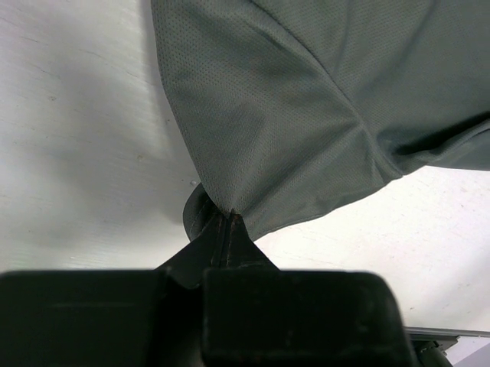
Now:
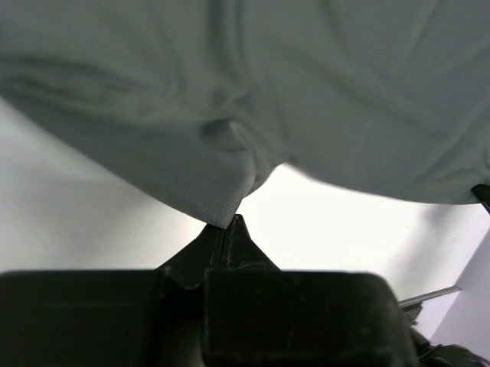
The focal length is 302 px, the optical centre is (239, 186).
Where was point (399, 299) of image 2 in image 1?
[442, 327]
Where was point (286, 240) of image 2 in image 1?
[391, 233]
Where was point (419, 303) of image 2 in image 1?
[455, 337]
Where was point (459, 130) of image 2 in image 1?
out of view
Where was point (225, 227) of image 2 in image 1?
on the gripper
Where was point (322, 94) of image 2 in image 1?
out of view
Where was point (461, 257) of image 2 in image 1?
out of view
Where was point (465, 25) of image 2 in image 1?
out of view
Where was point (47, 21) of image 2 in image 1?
out of view
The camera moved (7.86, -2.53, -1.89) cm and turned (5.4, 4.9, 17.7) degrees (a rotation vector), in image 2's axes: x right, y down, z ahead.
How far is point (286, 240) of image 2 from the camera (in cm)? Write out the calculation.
Match in image 1: (391, 233)
Lens distortion: small
With the camera's turn undone = (391, 233) rotated by (-5.4, -4.9, -17.7) degrees = (373, 216)
Disparity in x = 373 - 286 = 87 px
Pixels from centre = 373 - 239 = 134 px
Depth = (focal length · move right - pixels from centre · move ahead) / disparity = (302 · 7.86 - 134 · (-1.89)) / 87 = (2373.72 - (-253.26)) / 87 = 2626.98 / 87 = 30.2 cm
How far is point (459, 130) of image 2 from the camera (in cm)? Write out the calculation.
Match in image 1: out of view, so can't triangulate
Estimated depth ≈ 36.1 cm
